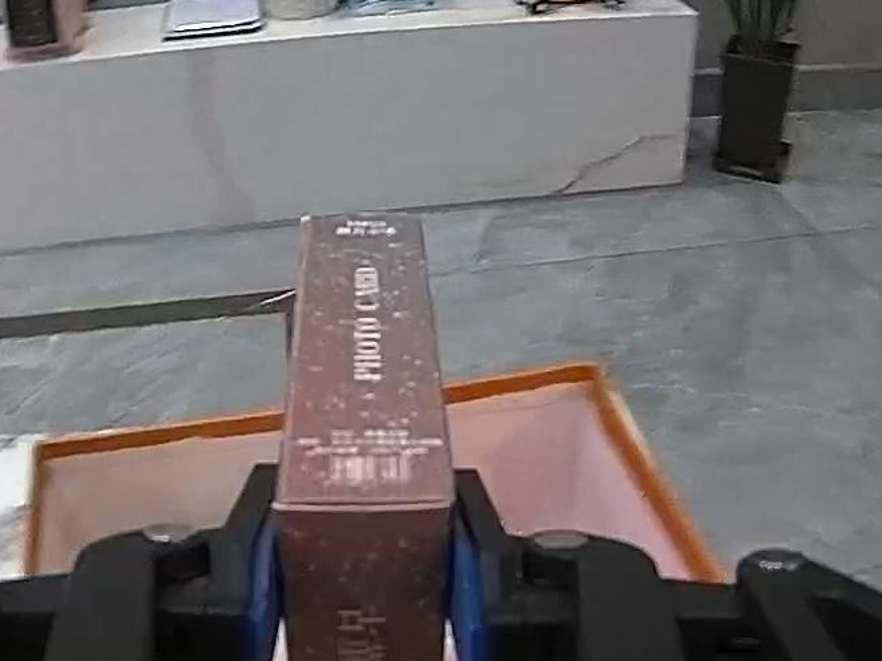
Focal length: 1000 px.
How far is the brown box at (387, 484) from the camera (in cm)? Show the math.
Real span: about 2.0 cm
Opposite edges: (278, 484), (452, 484)
Span in pixels = 452 - 278 = 174 px
Distance from the camera = focal length * real span / span in pixels = 1000 * 2.0 / 174 = 11.5 cm
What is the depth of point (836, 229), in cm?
149.5
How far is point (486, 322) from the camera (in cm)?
133.1
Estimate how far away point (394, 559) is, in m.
0.111
